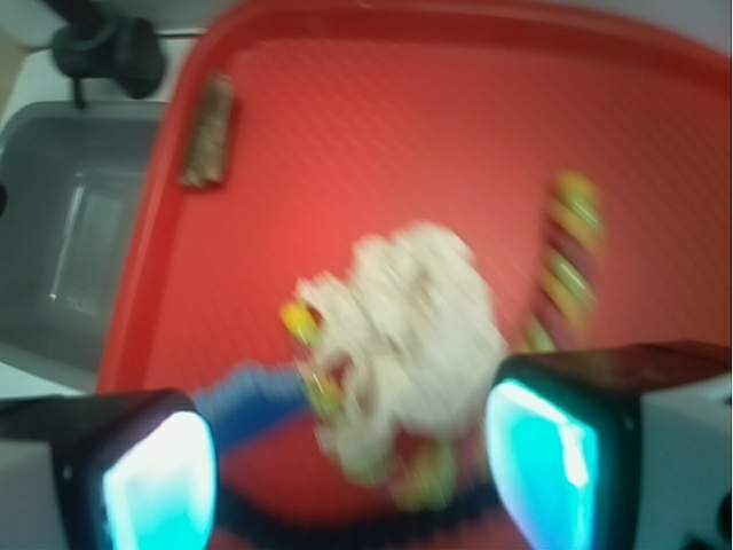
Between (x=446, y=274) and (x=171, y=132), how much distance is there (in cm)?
15.8

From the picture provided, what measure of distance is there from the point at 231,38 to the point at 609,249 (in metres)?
0.220

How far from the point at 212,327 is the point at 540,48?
214mm

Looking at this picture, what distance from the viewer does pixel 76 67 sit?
19.9cm

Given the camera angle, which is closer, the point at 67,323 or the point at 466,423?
the point at 466,423

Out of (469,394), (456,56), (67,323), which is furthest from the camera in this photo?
(67,323)

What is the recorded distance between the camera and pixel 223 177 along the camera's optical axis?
19.7cm

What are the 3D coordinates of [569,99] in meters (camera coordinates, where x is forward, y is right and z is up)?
(0.175, 0.108, 0.088)

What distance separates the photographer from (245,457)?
0.170 metres

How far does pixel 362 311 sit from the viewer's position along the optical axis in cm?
14.9

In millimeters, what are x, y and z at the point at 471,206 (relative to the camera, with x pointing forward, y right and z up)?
(175, 57, 34)

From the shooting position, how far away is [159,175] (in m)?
0.188

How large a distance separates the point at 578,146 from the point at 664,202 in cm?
4.7

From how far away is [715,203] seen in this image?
0.519ft

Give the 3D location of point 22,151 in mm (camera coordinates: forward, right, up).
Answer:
(253, -238, 94)

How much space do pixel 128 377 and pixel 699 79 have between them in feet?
1.055

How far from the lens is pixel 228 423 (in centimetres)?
15.5

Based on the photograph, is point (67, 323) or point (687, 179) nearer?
point (687, 179)

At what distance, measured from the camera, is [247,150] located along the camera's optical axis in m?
0.197

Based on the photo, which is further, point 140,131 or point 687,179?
point 140,131

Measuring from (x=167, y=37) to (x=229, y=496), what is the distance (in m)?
0.267

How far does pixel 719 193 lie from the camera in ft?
0.520

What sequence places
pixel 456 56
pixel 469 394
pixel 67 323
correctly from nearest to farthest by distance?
pixel 469 394 → pixel 456 56 → pixel 67 323
